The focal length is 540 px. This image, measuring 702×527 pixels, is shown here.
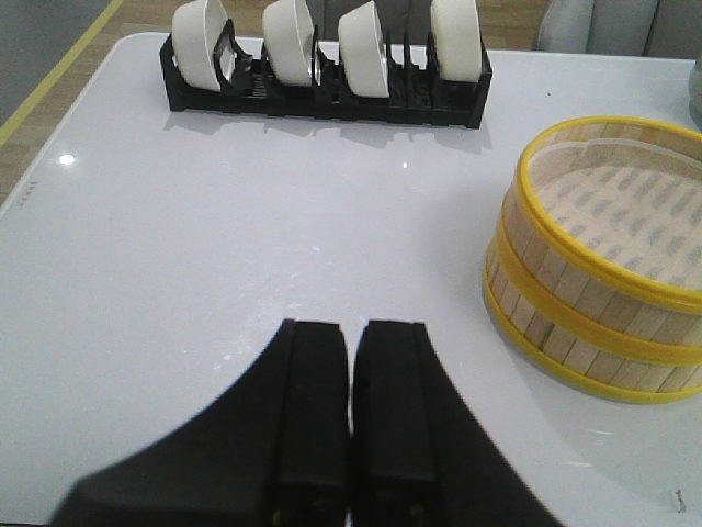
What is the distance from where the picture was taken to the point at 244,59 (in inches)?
29.19

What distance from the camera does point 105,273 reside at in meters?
0.50

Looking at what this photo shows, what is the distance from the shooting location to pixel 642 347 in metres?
0.38

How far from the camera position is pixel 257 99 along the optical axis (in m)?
0.69

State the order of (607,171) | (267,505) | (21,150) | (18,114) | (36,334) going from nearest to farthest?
(267,505), (36,334), (607,171), (21,150), (18,114)

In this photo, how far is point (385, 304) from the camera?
0.49 meters

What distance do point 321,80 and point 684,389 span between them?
1.710 ft

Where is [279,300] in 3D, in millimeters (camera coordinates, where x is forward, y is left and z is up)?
(485, 66, -55)

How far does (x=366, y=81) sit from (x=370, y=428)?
2.024 ft

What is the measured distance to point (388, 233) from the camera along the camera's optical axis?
1.822 ft

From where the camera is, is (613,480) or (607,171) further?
(607,171)

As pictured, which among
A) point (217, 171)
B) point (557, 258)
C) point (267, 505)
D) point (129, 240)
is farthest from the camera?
point (217, 171)

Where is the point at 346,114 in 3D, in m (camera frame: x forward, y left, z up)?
(0.693, 0.008, 0.160)

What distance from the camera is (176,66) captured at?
66.4 centimetres

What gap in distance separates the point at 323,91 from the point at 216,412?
642 mm

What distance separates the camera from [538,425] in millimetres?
413

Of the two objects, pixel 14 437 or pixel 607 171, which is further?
pixel 607 171

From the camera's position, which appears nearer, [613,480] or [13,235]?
[613,480]

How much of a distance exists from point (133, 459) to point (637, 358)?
404 mm

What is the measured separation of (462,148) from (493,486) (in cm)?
62.5

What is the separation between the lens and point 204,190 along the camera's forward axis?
0.59 m

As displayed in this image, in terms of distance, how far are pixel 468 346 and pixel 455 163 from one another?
26.3 centimetres

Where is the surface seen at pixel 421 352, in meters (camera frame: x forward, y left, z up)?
(0.106, -0.014, -0.022)
